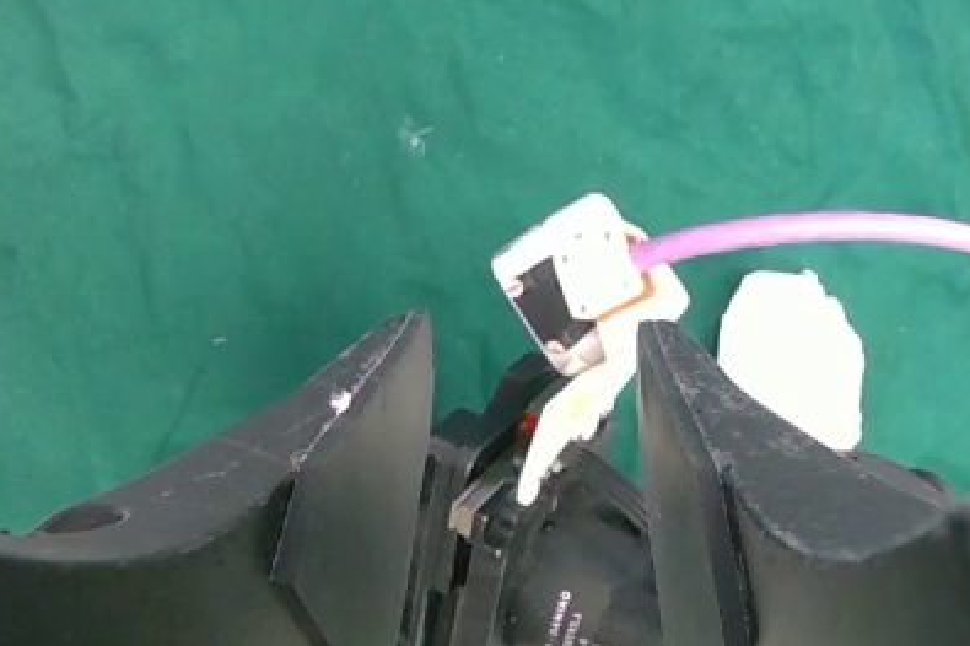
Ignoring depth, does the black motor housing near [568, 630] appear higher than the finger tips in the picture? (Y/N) N
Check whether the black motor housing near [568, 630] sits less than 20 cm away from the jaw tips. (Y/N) Y
